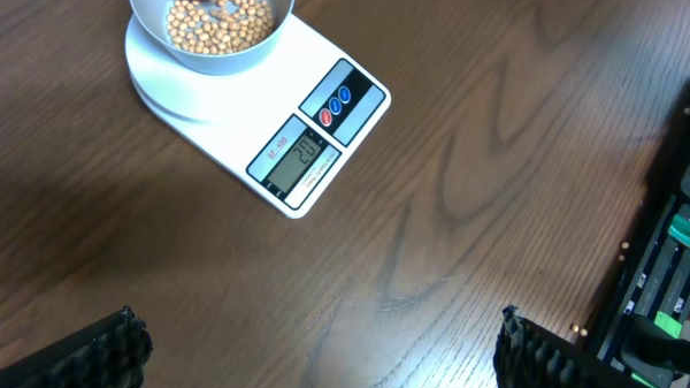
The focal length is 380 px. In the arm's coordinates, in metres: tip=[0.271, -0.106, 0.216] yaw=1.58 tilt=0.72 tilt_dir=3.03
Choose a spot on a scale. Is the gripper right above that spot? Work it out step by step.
Scale: at (280, 119)
Spot straight below the gripper: (293, 312)
Offset right in the picture ≈ -0.018 m
Offset up in the picture ≈ 0.161 m
Picture right, in the arm's axes = (cos(yaw), sin(yaw)) = (cos(1.58), sin(1.58)) = (-0.009, 1.000)
Picture up, in the arm's axes = (-sin(yaw), cos(yaw)) = (-1.000, -0.009)
Move = offset right × picture right + offset up × picture up = -0.018 × (-0.009, 1.000) + 0.161 × (-1.000, -0.009) = (-0.161, -0.019) m
Target = tip + move = (0.271, -0.106) + (-0.161, -0.019) = (0.110, -0.125) m
Distance to move = √((-0.161)² + (-0.019)²) = 0.162 m
Lined up (within 0.02 m)? 0.162 ≥ 0.02, so no
